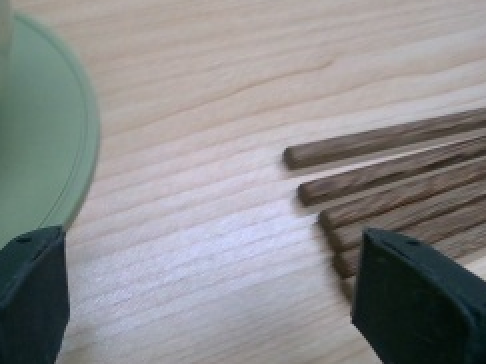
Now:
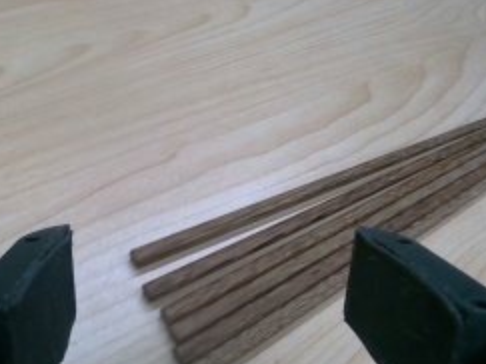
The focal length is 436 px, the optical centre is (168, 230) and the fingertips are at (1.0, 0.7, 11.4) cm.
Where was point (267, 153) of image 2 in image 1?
[438, 72]
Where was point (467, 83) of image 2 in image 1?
out of view
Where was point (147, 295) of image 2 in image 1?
[303, 196]
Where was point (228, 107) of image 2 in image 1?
[392, 21]
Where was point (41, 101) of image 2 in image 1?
out of view
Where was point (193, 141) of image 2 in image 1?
[351, 51]
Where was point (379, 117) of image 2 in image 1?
out of view
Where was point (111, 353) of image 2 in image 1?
[259, 251]
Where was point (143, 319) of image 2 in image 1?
[297, 221]
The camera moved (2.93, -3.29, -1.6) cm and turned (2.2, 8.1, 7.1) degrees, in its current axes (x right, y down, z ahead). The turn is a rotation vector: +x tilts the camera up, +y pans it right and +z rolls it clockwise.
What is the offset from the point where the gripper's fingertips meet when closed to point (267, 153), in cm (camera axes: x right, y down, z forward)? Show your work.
Match in image 1: (438, 72)
Lens distortion: small
With the camera's turn undone = (438, 72) rotated by (-2.2, -8.1, -7.1) degrees = (338, 75)
Shift in y = 75 − 153 = -78 px
Pixels from centre = 75 − 230 = -155 px
Depth = (focal length × move down − pixels from centre × move ahead) ÷ shift = (436 × (-3.29) − (-155) × (-1.6)) ÷ (-78) = (-1434.44 − 248) ÷ (-78) = -1682.44 ÷ (-78) = 21.6 cm
Right of the camera = (x − centre x) × depth ÷ focal length = (267 − 168) × 21.6 ÷ 436 = 4.9 cm
Down from the camera = (y − centre y) × depth ÷ focal length = (153 − 230) × 21.6 ÷ 436 = -3.8 cm
From the fingertips = (right, down, depth) − fingertips = (4.9, -3.8, 21.6) − (1.0, 0.7, 11.4) = (3.9, -4.5, 10.2) cm
Between the fingers? no
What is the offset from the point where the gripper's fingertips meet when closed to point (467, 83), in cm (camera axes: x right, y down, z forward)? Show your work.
Match in image 1: out of view, so can't triangulate
Depth ≈ 26.6 cm
Right of the camera ≈ 18.4 cm
Down from the camera ≈ -9.1 cm
From the fingertips = (right, down, depth) − fingertips = (18.4, -9.1, 26.6) − (1.0, 0.7, 11.4) = (17.4, -9.8, 15.2) cm
Between the fingers? no
